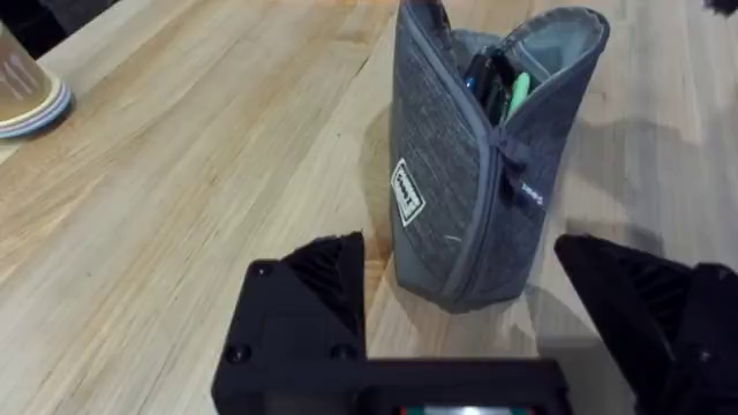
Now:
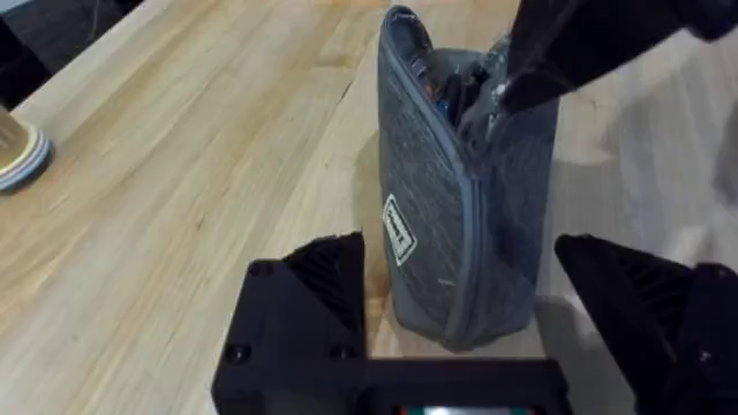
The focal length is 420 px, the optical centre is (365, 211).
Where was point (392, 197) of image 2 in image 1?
[403, 162]
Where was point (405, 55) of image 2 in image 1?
[427, 28]
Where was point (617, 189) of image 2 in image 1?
[618, 177]
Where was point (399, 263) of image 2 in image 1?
[405, 223]
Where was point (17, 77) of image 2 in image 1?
[35, 37]
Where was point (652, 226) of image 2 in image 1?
[648, 213]
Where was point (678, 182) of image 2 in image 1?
[678, 175]
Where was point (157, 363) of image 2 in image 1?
[165, 303]
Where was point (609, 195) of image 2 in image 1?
[610, 182]
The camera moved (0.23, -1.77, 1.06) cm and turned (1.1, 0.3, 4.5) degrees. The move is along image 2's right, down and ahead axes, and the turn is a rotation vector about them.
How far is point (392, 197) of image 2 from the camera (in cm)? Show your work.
In image 1: (403, 162)
Lens distortion: small
Without the rotation = (403, 162) rotated by (-1.1, -0.3, -4.5) degrees = (397, 167)
Parallax in y = 167 - 197 = -30 px
Pixels from centre = 167 - 211 = -44 px
Depth = (focal length * move down - pixels from centre * move ahead) / parallax = (420 * (-1.77) - (-44) * 1.06) / (-30) = (-743.4 - (-46.64)) / (-30) = -696.76 / (-30) = 23.2 cm
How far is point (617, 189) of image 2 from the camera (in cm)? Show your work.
In image 1: (618, 177)
Lens distortion: small
Without the rotation = (618, 177) rotated by (-1.1, -0.3, -4.5) degrees = (611, 166)
Parallax in y = 166 - 189 = -23 px
Pixels from centre = 166 - 211 = -45 px
Depth = (focal length * move down - pixels from centre * move ahead) / parallax = (420 * (-1.77) - (-45) * 1.06) / (-23) = (-743.4 - (-47.7)) / (-23) = -695.7 / (-23) = 30.2 cm
